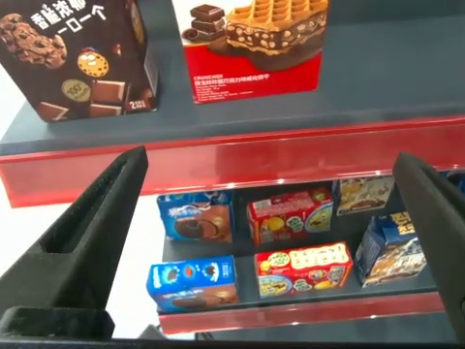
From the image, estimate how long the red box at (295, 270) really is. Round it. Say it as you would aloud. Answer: Fifteen centimetres.
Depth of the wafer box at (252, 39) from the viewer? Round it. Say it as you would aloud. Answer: Twenty-four centimetres.
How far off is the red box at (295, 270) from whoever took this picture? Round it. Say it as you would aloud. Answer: Fifty-one centimetres.
